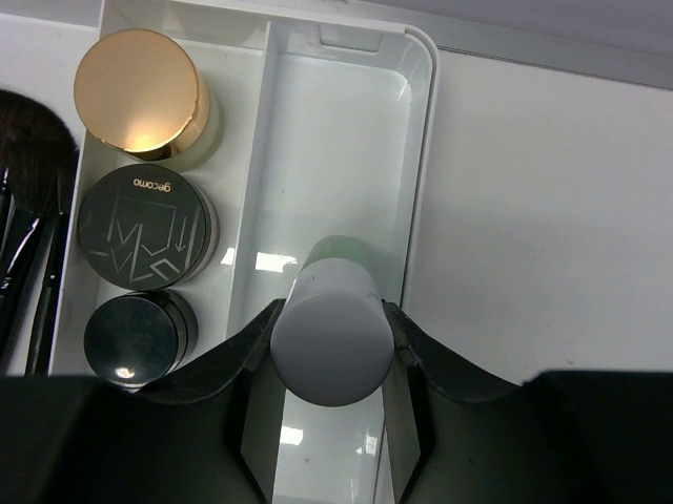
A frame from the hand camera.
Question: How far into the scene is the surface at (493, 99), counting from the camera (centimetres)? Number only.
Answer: 23.6

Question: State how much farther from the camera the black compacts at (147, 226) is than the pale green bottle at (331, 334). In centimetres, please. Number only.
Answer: 10.0

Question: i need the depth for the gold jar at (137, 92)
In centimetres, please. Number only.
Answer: 18.2

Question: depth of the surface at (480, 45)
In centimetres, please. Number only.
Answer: 24.2

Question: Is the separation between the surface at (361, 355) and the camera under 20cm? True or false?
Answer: true

